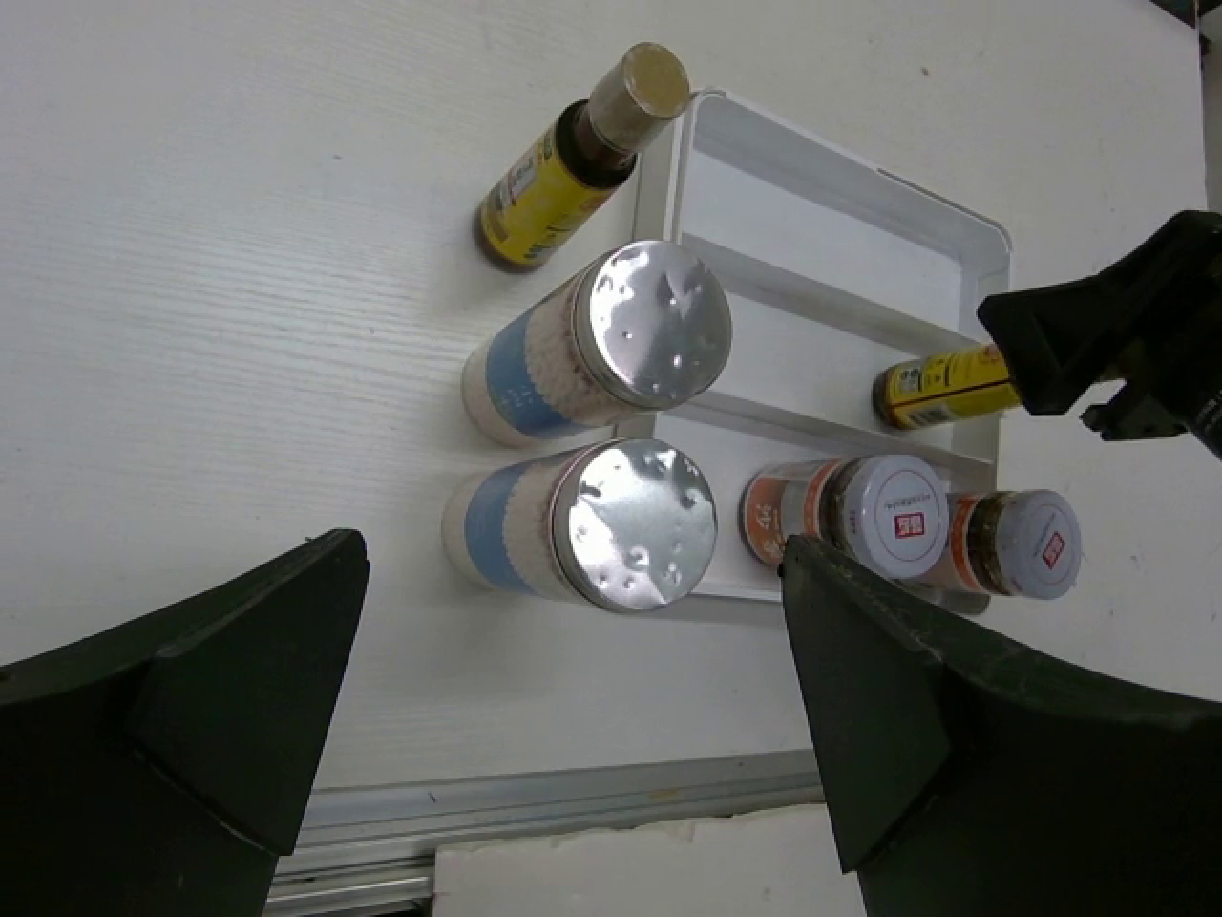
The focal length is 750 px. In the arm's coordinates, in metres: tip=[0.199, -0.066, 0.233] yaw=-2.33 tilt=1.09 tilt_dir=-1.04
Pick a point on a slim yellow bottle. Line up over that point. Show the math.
Slim yellow bottle: at (583, 157)
Going straight down, the gripper lands at: (363, 557)
Gap right in the picture ~ 0.057 m
Gap up in the picture ~ 0.153 m
Picture right, in the arm's axes = (cos(yaw), sin(yaw)) = (cos(-2.33), sin(-2.33)) = (-0.688, -0.725)
Picture up, in the arm's axes = (-sin(yaw), cos(yaw)) = (0.725, -0.688)
Move = gap right * picture right + gap up * picture up = 0.057 * (-0.688, -0.725) + 0.153 * (0.725, -0.688) = (0.072, -0.147) m
Goal = tip + move = (0.199, -0.066) + (0.072, -0.147) = (0.271, -0.213) m
Length of the move = sqrt(0.072**2 + (-0.147)**2) = 0.164 m
Lined up already (within 0.02 m)? 0.164 >= 0.02, so no
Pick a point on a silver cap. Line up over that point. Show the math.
Silver cap: at (634, 516)
Going straight down, the gripper lands at: (363, 557)
Gap right in the picture ~ 0.058 m
Gap up in the picture ~ 0.013 m
Picture right, in the arm's axes = (cos(yaw), sin(yaw)) = (cos(-2.33), sin(-2.33)) = (-0.688, -0.725)
Picture up, in the arm's axes = (-sin(yaw), cos(yaw)) = (0.725, -0.688)
Move = gap right * picture right + gap up * picture up = 0.058 * (-0.688, -0.725) + 0.013 * (0.725, -0.688) = (-0.030, -0.051) m
Goal = tip + move = (0.199, -0.066) + (-0.030, -0.051) = (0.169, -0.117) m
Length of the move = sqrt((-0.030)**2 + (-0.051)**2) = 0.059 m
Lined up already (within 0.02 m)? 0.059 >= 0.02, so no
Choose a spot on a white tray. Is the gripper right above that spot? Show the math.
White tray: at (854, 272)
Going straight down, the gripper lands at: (363, 557)
Gap right in the picture ~ 0.303 m
Gap up in the picture ~ 0.187 m
Picture right, in the arm's axes = (cos(yaw), sin(yaw)) = (cos(-2.33), sin(-2.33)) = (-0.688, -0.725)
Picture up, in the arm's axes = (-sin(yaw), cos(yaw)) = (0.725, -0.688)
Move = gap right * picture right + gap up * picture up = 0.303 * (-0.688, -0.725) + 0.187 * (0.725, -0.688) = (-0.073, -0.348) m
Goal = tip + move = (0.199, -0.066) + (-0.073, -0.348) = (0.126, -0.414) m
Length of the move = sqrt((-0.073)**2 + (-0.348)**2) = 0.356 m
Lined up (within 0.02 m)? 0.356 >= 0.02, so no
